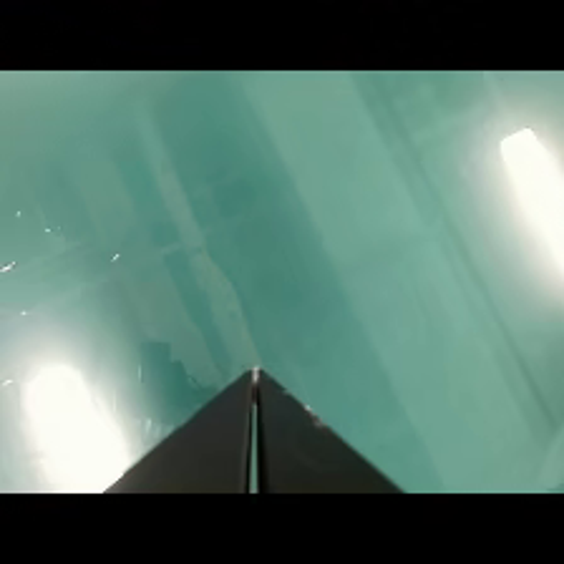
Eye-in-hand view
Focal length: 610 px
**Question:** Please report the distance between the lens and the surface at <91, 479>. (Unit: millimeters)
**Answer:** 422 mm

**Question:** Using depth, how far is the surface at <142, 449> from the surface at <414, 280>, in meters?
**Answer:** 0.243 m

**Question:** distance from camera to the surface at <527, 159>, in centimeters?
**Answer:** 51.1 cm

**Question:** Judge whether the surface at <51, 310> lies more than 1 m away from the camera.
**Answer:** nope

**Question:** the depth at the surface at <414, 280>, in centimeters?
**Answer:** 47.8 cm

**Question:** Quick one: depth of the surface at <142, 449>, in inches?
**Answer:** 16.9 in

